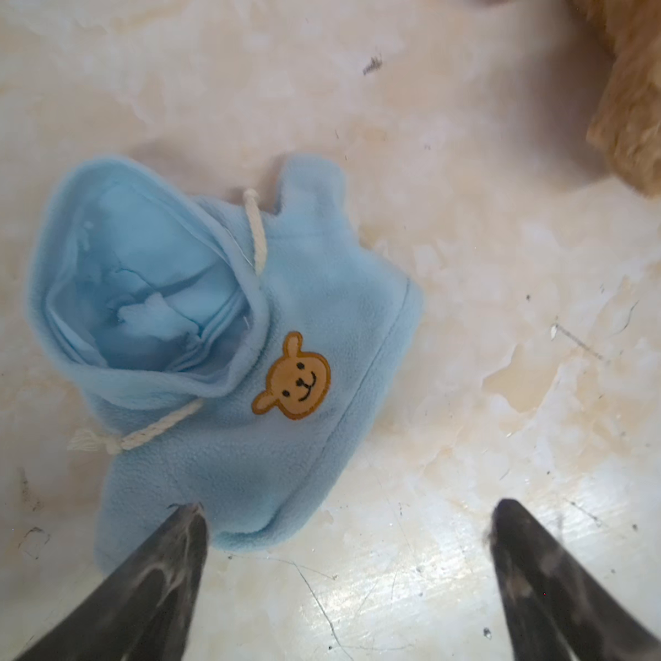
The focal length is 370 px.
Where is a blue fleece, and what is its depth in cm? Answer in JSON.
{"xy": [161, 324], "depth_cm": 18.1}
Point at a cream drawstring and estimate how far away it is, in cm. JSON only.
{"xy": [88, 442], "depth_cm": 18.7}
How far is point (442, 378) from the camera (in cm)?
19.7
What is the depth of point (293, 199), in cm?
18.6
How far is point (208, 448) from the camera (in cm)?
16.4
